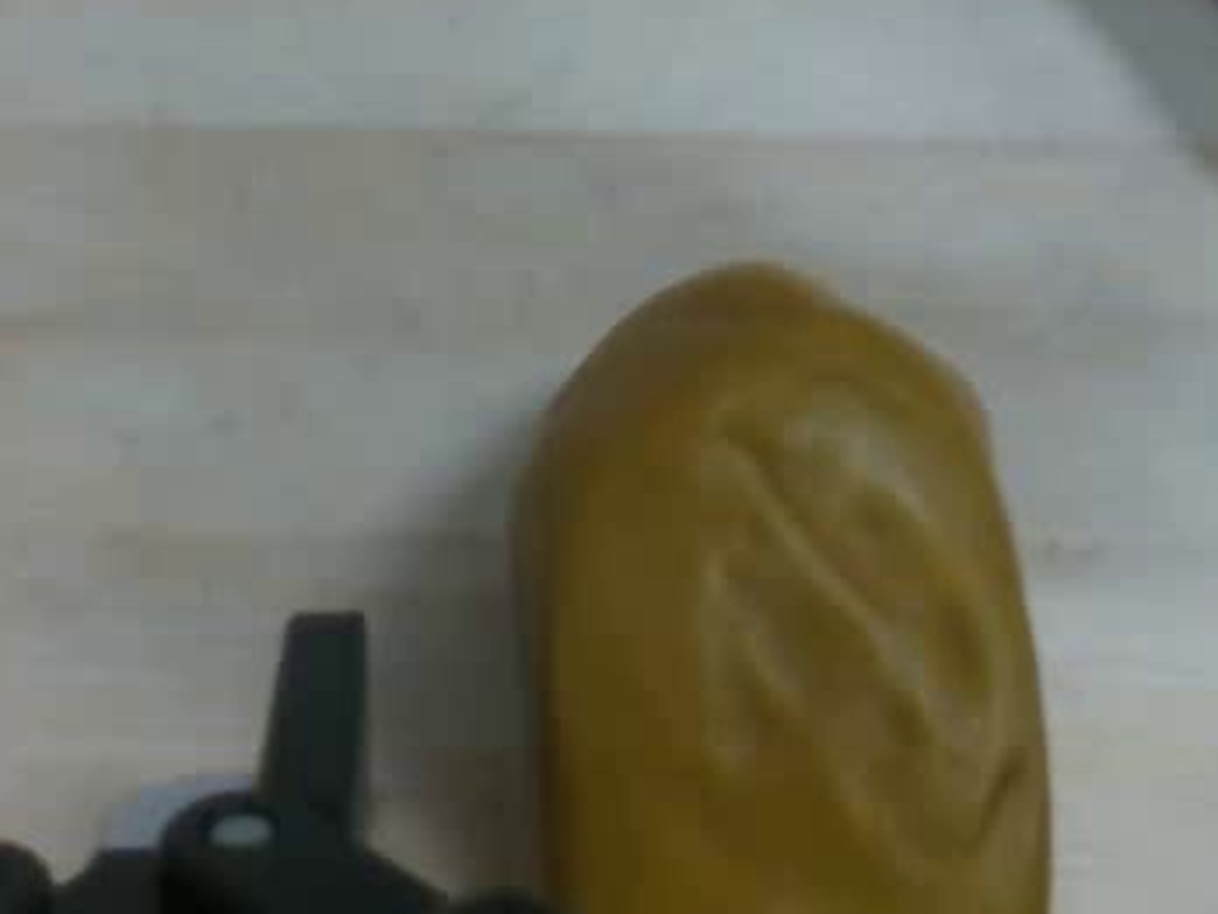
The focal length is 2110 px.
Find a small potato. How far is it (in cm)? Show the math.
Pixel: (792, 653)
Opposite edges: (532, 667), (1027, 623)
Apparent size = sqrt((1027 - 532)^2 + (667 - 623)^2) = 497 px
True size: about 4.5 cm
Distance from the camera = focal length * true size / apparent size = 2110 * 4.5 / 497 = 19.1 cm
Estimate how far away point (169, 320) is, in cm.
24.2
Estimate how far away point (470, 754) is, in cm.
23.4
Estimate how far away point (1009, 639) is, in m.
0.189
